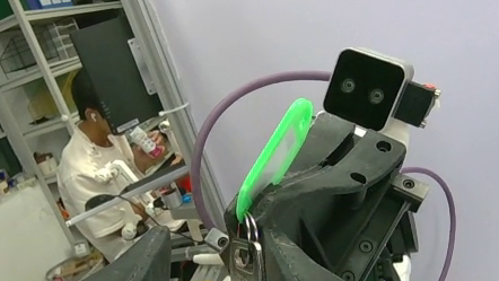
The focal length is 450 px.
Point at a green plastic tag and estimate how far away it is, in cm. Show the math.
Location: (274, 160)
Edge pixels: (238, 219), (311, 102)
Apparent span = √((311 − 238)² + (219 − 102)²) = 138 px
Physical span ≈ 4.7 cm
Depth = focal length × physical span / apparent span = 450 × 4.7 / 138 = 15.3 cm
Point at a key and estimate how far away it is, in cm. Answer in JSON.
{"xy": [246, 255], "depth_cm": 14.8}
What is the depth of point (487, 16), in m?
0.560
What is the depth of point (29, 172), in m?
2.890
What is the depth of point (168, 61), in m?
0.692
